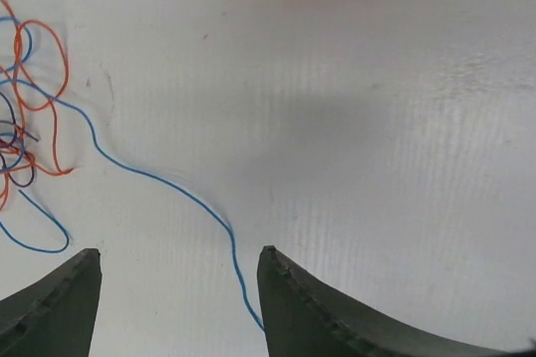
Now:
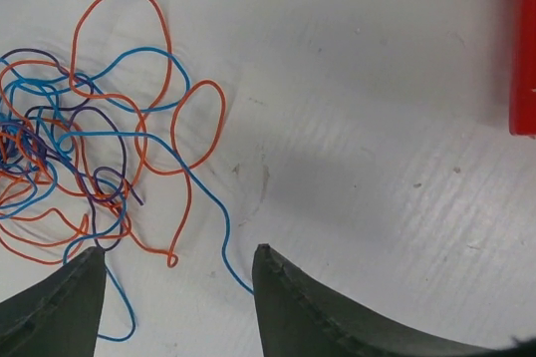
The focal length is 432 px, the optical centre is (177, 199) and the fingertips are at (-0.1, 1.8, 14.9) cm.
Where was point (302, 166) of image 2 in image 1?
[128, 59]
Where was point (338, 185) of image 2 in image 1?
[156, 63]
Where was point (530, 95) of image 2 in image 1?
out of view
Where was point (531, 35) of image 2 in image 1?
out of view
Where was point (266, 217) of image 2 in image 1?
[122, 110]
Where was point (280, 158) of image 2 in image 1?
[113, 60]
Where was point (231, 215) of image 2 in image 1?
[98, 120]
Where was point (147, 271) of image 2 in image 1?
[62, 191]
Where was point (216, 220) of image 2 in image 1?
[90, 129]
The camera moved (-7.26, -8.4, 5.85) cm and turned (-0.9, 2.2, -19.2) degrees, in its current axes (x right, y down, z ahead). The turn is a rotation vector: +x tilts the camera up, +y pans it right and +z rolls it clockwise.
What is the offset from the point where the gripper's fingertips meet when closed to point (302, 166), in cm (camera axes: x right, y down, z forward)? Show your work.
Match in image 1: (128, 59)
Lens distortion: small
Without the rotation = (128, 59) rotated by (0.9, -2.2, 19.2) degrees = (162, 40)
Disparity in x = 162 - 302 = -140 px
Pixels from centre = 162 - 177 = -15 px
Depth = (focal length * move right - pixels from centre * move ahead) / disparity = (432 * (-7.26) - (-15) * 5.85) / (-140) = (-3136.32 - (-87.75)) / (-140) = -3048.57 / (-140) = 21.8 cm
Right of the camera = (x - centre x) * depth / focal length = (302 - 177) * 21.8 / 432 = 6.3 cm
Down from the camera = (y - centre y) * depth / focal length = (166 - 199) * 21.8 / 432 = -1.7 cm
From the fingertips = (right, down, depth) - fingertips = (6.3, -1.7, 21.8) - (-0.1, 1.8, 14.9) = (6.4, -3.5, 6.9) cm
Would the fingertips close on that exact spot? no
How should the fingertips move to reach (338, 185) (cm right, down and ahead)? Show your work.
Match in image 1: (156, 63)
Lens distortion: small
Without the rotation = (156, 63) rotated by (0.9, -2.2, 19.2) degrees = (187, 53)
Disparity in x = 187 - 338 = -151 px
Pixels from centre = 187 - 177 = 10 px
Depth = (focal length * move right - pixels from centre * move ahead) / disparity = (432 * (-7.26) - 10 * 5.85) / (-151) = (-3136.32 - 58.5) / (-151) = -3194.82 / (-151) = 21.2 cm
Right of the camera = (x - centre x) * depth / focal length = (338 - 177) * 21.2 / 432 = 7.9 cm
Down from the camera = (y - centre y) * depth / focal length = (185 - 199) * 21.2 / 432 = -0.7 cm
From the fingertips = (right, down, depth) - fingertips = (7.9, -0.7, 21.2) - (-0.1, 1.8, 14.9) = (8.0, -2.5, 6.3) cm
Would the fingertips close on that exact spot? no
